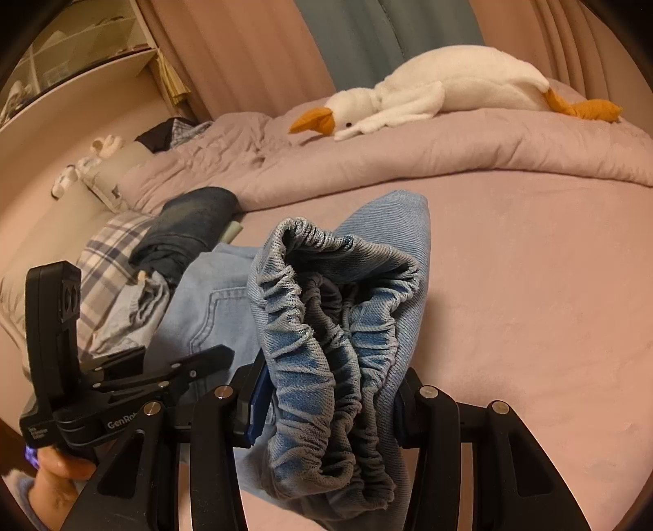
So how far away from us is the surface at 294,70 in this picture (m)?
Its depth is about 0.870 m.
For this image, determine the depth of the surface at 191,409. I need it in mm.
I'd say 69 mm.
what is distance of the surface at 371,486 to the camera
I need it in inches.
2.9 in or so.
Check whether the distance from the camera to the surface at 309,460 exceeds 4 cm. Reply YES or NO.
YES
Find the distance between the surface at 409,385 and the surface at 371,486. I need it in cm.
approx 4.6 cm
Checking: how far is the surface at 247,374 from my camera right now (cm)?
8.7 cm from the camera.
